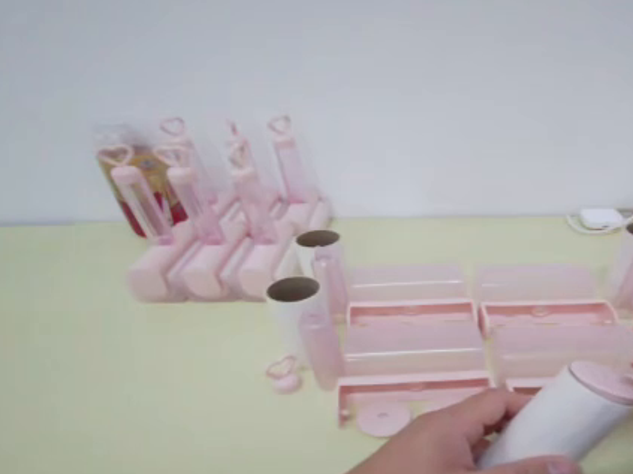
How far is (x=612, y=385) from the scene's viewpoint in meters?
0.21

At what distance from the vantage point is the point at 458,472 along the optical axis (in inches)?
8.48

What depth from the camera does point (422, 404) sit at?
34.1 centimetres

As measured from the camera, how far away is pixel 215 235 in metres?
0.55

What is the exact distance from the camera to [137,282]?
0.53 m

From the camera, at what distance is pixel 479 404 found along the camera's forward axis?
9.79 inches

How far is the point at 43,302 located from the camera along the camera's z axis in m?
0.57
